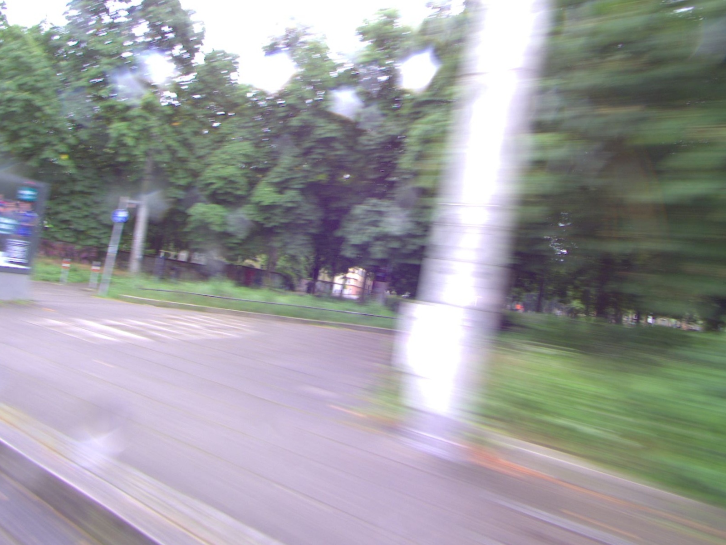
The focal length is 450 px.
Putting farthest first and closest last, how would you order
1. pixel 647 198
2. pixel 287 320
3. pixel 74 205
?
pixel 74 205
pixel 287 320
pixel 647 198

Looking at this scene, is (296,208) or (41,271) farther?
(296,208)

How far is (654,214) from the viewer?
5.74m

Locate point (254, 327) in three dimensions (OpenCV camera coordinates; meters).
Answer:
(-2.67, 1.31, 11.01)

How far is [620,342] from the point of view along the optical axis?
909 centimetres

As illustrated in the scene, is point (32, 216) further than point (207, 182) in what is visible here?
No

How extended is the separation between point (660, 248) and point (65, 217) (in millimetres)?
23943

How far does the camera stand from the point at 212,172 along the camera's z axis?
22332mm

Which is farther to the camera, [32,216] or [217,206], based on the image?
[217,206]

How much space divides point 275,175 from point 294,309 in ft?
33.9

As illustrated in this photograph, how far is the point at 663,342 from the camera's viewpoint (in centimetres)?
912

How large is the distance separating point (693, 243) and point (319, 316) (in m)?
10.1

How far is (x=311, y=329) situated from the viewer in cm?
1210

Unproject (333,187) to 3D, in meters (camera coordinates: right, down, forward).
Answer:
(-1.57, -4.37, 24.01)

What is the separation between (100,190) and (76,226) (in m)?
2.34

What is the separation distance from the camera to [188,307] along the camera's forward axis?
12.9 m

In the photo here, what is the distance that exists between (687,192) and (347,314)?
1065 centimetres

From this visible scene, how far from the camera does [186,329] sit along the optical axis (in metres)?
9.07

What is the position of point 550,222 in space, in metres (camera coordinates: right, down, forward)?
(6.08, -1.55, 14.56)

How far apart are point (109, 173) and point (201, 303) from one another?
47.9 feet

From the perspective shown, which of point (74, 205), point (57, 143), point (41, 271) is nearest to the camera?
point (41, 271)

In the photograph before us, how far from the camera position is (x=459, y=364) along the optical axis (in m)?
3.81

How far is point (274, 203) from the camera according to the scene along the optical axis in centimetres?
2188
